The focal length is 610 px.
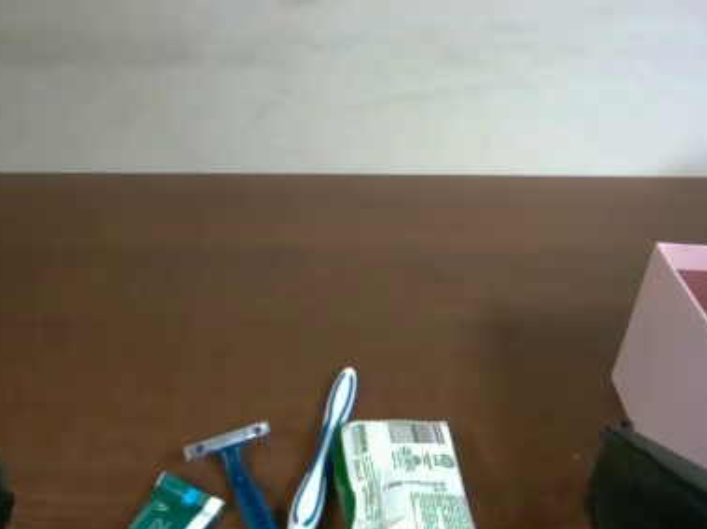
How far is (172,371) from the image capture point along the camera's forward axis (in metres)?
0.365

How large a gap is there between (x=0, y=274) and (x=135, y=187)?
0.175 m

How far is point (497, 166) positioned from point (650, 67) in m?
0.163

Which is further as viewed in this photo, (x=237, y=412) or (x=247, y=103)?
(x=247, y=103)

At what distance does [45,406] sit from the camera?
33.4 cm

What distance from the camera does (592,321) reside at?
42.5 centimetres

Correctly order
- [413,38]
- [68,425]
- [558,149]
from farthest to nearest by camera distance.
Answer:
[558,149] → [413,38] → [68,425]

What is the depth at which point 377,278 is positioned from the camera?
1.516 feet

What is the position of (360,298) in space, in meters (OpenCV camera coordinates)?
(0.004, 0.025, 0.439)

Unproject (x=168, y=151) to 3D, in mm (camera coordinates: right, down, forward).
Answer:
(-193, -118, 615)

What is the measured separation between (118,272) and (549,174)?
0.437 meters

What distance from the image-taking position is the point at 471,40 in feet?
1.850

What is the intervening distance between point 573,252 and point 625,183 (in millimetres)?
170

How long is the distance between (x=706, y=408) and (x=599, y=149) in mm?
407

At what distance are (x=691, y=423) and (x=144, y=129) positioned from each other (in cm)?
52.8

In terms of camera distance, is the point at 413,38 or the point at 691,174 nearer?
the point at 413,38

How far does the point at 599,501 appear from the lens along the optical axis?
9.7cm

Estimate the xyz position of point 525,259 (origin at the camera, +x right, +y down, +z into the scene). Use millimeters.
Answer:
(135, -4, 494)

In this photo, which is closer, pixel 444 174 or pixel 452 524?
pixel 452 524

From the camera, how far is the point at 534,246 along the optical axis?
51.2 cm

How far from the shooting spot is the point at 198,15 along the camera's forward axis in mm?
544

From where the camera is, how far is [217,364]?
371mm

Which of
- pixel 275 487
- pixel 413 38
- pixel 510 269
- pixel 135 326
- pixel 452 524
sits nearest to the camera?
pixel 452 524
